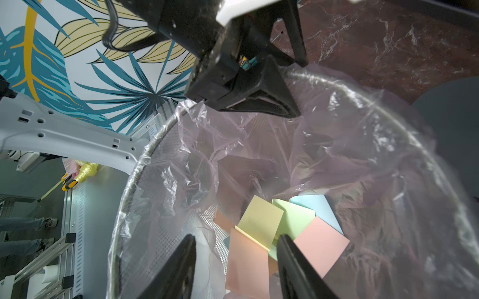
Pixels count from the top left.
the yellow sticky note seen at <261, 222> left or right of hand: right
viewer distance to the yellow sticky note seen at <261, 222>: 10 inches
